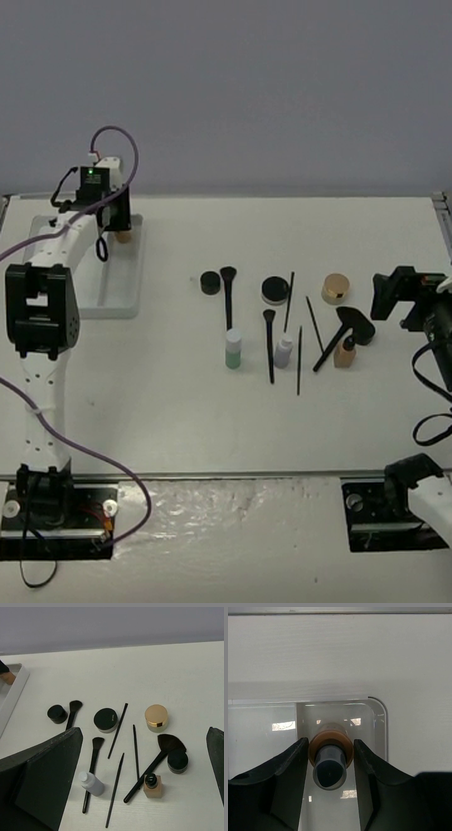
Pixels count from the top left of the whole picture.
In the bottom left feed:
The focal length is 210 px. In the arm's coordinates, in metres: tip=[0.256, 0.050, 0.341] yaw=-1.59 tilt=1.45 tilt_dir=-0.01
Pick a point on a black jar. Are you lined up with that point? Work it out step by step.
Black jar: at (177, 762)
Where the gripper would land, going straight down: (165, 805)
Gap right in the picture: about 0.033 m
Gap up in the picture: about 0.081 m
Picture right, in the arm's axes = (cos(yaw), sin(yaw)) = (cos(-1.59), sin(-1.59)) = (-0.019, -1.000)
Picture up, in the arm's axes = (-sin(yaw), cos(yaw)) = (1.000, -0.019)
Move = gap right * picture right + gap up * picture up = 0.033 * (-0.019, -1.000) + 0.081 * (1.000, -0.019) = (0.080, -0.035) m
Target = tip + move = (0.256, 0.050) + (0.080, -0.035) = (0.336, 0.015) m
Distance to move = sqrt(0.080^2 + (-0.035)^2) = 0.087 m
Lined up (within 0.02 m)? 0.087 >= 0.02, so no
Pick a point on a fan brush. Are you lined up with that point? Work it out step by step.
Fan brush: at (157, 759)
Where the gripper would land, going straight down: (165, 805)
Gap right in the picture: about -0.011 m
Gap up in the picture: about 0.097 m
Picture right, in the arm's axes = (cos(yaw), sin(yaw)) = (cos(-1.59), sin(-1.59)) = (-0.019, -1.000)
Picture up, in the arm's axes = (-sin(yaw), cos(yaw)) = (1.000, -0.019)
Move = gap right * picture right + gap up * picture up = -0.011 * (-0.019, -1.000) + 0.097 * (1.000, -0.019) = (0.097, 0.009) m
Target = tip + move = (0.256, 0.050) + (0.097, 0.009) = (0.353, 0.059) m
Distance to move = sqrt(0.097^2 + 0.009^2) = 0.097 m
Lined up (within 0.02 m)? 0.097 >= 0.02, so no
